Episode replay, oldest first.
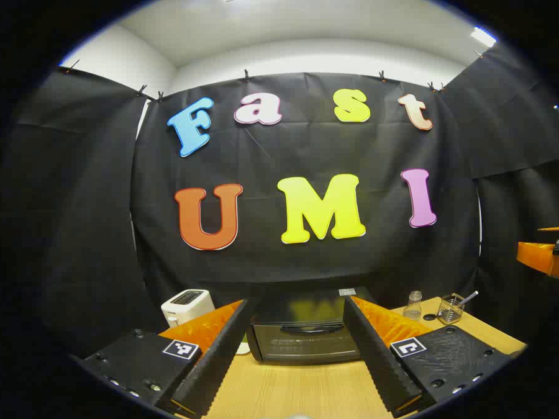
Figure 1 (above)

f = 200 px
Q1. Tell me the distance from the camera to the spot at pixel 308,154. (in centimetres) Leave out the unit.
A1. 77.2

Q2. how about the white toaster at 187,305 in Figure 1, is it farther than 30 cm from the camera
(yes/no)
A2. yes

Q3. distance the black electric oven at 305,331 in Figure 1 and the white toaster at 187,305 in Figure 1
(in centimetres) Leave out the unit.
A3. 37.5

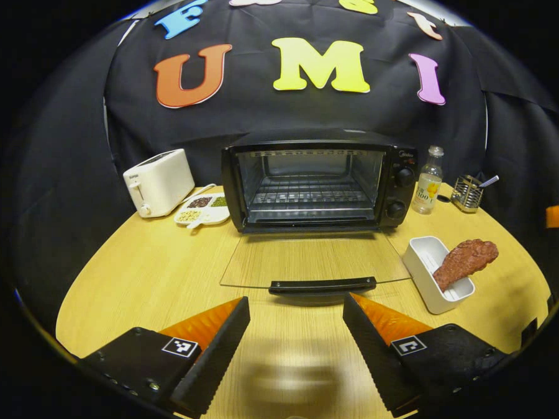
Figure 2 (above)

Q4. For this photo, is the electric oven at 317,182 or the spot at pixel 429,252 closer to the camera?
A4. spot at pixel 429,252

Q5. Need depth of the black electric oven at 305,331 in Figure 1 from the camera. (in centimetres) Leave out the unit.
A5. 33.1

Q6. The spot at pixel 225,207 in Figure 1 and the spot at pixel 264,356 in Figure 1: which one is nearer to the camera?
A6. spot at pixel 264,356 in Figure 1

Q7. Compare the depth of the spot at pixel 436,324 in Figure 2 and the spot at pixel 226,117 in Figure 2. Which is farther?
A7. spot at pixel 226,117 in Figure 2

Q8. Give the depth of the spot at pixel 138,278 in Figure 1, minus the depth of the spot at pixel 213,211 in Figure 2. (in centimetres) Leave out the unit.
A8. 21.4

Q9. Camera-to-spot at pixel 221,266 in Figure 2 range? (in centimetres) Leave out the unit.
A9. 31.1

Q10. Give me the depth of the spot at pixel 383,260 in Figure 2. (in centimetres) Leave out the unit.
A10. 29.0

